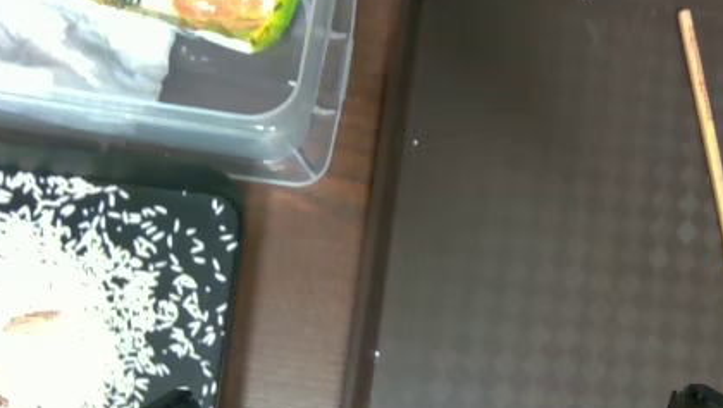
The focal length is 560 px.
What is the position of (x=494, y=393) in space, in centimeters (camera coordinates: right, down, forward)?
(7.5, 10.6, 30.4)

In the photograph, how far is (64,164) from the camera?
0.315 m

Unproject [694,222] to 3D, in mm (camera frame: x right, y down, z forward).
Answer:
(206, 11, 321)

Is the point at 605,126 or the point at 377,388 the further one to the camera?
the point at 605,126

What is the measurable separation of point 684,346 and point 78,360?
13.22 inches

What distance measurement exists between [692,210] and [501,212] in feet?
0.403

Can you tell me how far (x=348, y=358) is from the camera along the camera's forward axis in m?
0.306

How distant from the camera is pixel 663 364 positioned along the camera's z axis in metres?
0.308

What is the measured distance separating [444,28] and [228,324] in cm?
20.9

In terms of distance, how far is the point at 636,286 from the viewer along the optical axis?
315mm

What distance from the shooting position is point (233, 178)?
0.318m

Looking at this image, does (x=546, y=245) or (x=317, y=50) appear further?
(x=546, y=245)

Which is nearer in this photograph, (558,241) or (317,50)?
(317,50)

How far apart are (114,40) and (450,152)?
18.7 cm

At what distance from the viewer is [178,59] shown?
32.0 centimetres

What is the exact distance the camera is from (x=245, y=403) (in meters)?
0.302

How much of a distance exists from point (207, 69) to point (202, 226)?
3.39 inches

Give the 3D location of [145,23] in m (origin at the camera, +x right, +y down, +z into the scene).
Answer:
(-0.111, -0.094, 0.311)

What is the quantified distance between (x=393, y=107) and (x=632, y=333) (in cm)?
19.3

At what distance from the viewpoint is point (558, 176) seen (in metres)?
0.323

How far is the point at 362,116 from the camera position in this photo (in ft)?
1.069
